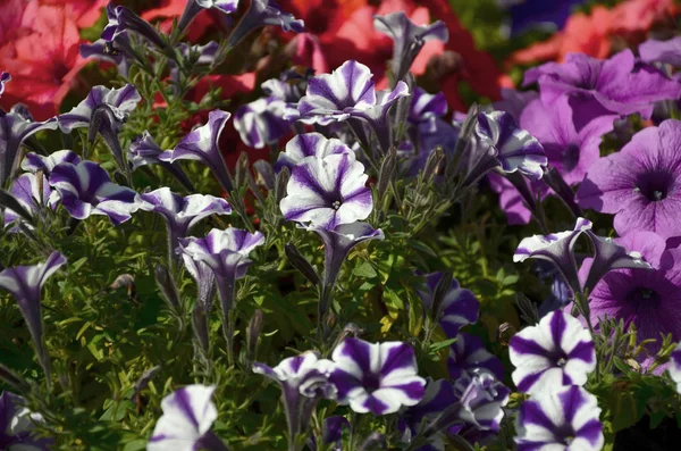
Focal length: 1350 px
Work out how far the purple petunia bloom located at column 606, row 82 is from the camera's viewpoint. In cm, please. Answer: 86.9 cm
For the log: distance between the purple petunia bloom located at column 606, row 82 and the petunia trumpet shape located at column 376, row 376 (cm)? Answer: 32.9 cm
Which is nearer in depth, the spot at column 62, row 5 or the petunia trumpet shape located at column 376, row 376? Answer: the petunia trumpet shape located at column 376, row 376
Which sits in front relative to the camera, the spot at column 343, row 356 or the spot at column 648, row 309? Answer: the spot at column 343, row 356
